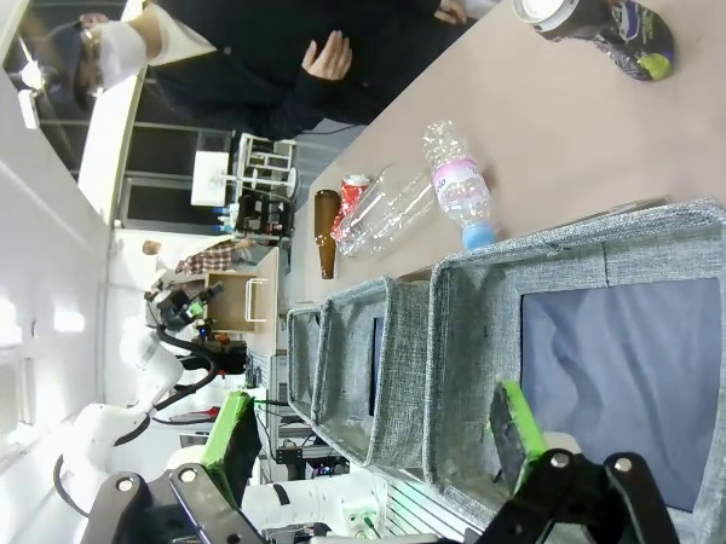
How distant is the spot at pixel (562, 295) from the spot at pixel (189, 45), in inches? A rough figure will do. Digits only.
30

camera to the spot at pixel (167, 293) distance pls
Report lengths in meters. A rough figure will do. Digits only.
1.00

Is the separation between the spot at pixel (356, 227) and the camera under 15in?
no

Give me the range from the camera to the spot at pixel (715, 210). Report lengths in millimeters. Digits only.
161

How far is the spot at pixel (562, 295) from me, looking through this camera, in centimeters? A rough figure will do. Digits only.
35

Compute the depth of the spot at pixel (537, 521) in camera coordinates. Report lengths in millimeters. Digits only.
85

